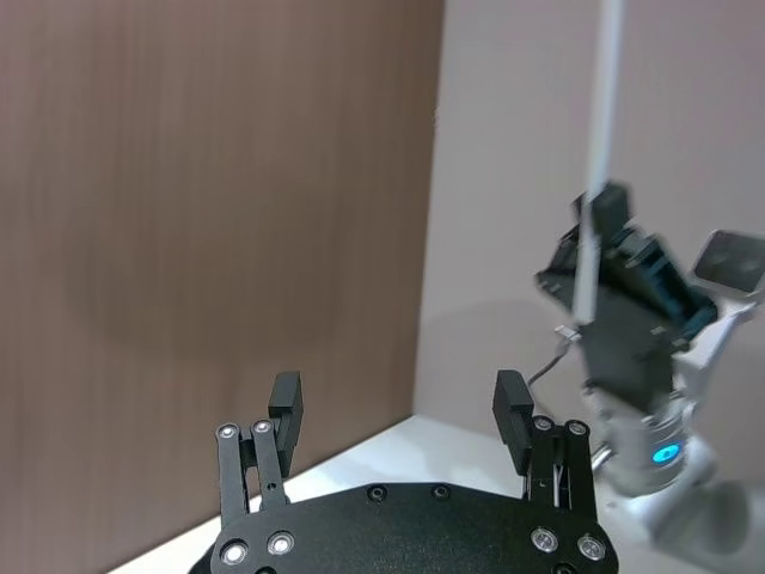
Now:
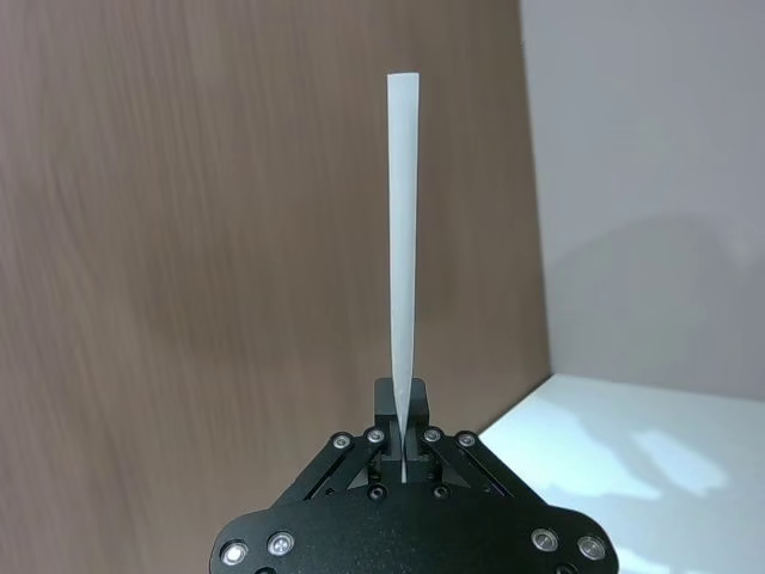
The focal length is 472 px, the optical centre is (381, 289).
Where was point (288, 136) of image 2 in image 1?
[271, 128]
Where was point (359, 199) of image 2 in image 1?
[321, 192]
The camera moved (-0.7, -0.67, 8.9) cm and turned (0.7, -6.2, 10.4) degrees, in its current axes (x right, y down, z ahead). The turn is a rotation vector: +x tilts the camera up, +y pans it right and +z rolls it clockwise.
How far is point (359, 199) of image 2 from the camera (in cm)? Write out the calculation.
In image 1: (321, 192)
Lens distortion: small
Corrected for the turn = (321, 192) rotated by (-0.7, 6.2, -10.4) degrees = (356, 207)
Parallax in y = 207 − 199 = 8 px, too small to triangulate
Depth ≈ 52.3 cm
